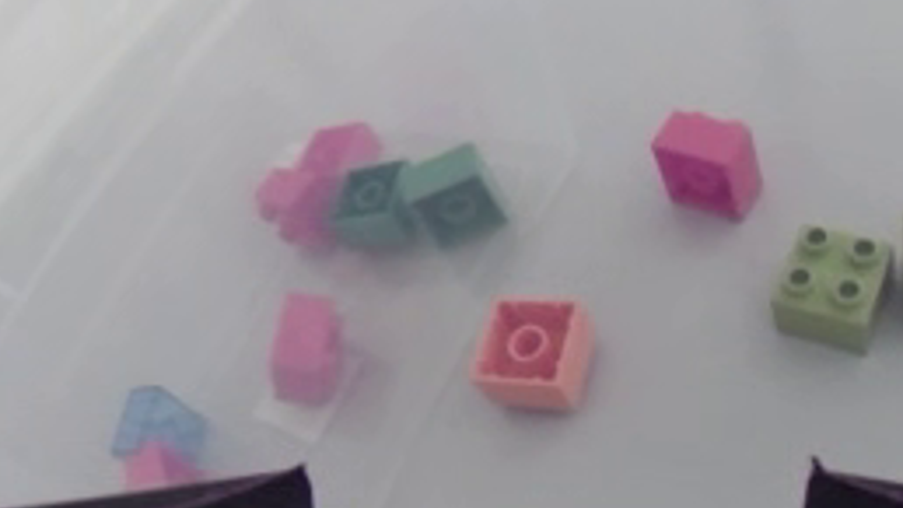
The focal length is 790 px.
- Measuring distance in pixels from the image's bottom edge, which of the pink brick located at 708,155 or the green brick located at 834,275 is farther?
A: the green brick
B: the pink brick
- B
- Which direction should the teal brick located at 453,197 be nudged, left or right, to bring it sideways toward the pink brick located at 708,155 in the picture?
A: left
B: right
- B
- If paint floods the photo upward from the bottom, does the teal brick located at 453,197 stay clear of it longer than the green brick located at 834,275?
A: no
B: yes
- B
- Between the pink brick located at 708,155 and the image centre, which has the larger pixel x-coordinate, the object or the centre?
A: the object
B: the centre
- A
